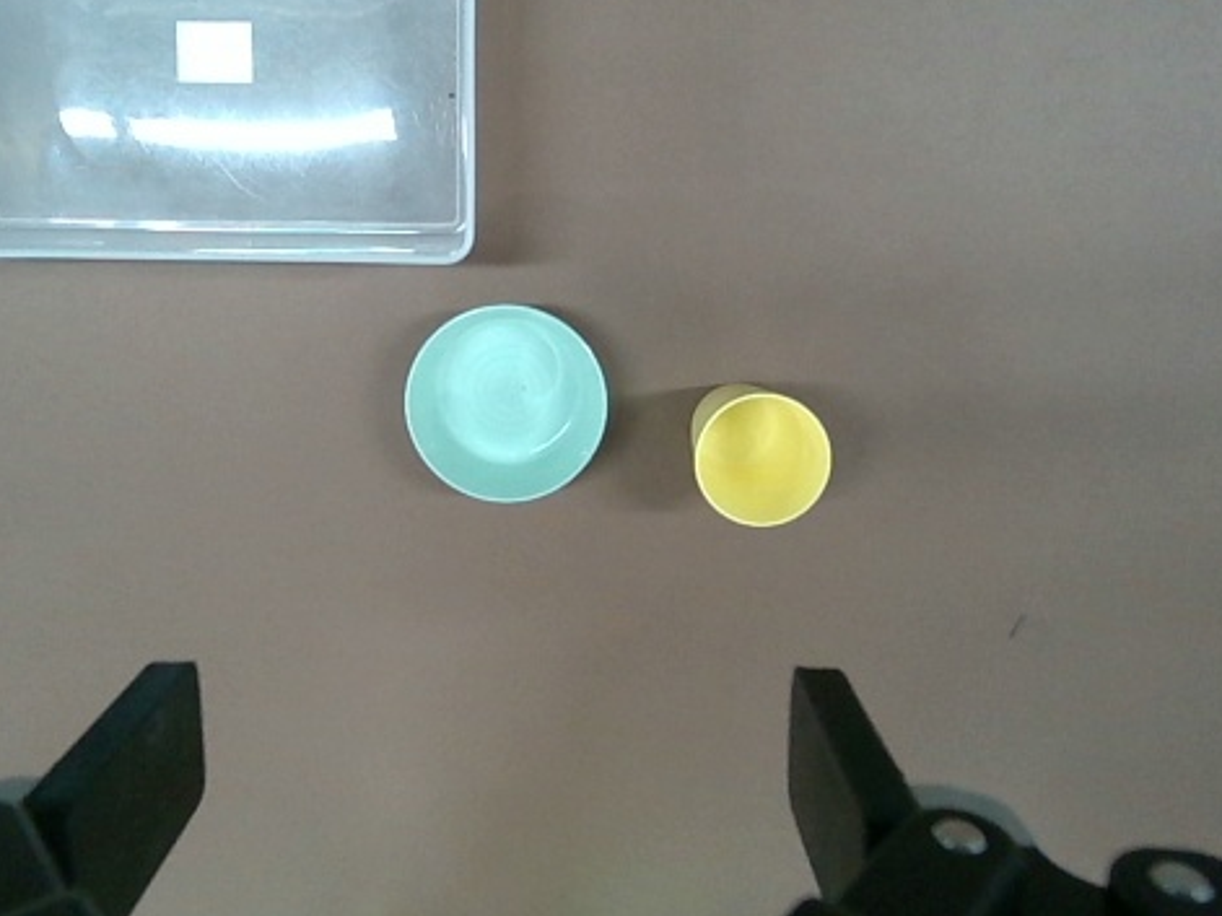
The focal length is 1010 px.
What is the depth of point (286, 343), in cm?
63.2
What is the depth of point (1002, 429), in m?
0.646
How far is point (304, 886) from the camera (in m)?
0.694
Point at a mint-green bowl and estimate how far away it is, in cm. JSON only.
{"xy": [507, 390], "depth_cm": 63.7}
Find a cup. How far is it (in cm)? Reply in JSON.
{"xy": [761, 442], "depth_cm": 62.1}
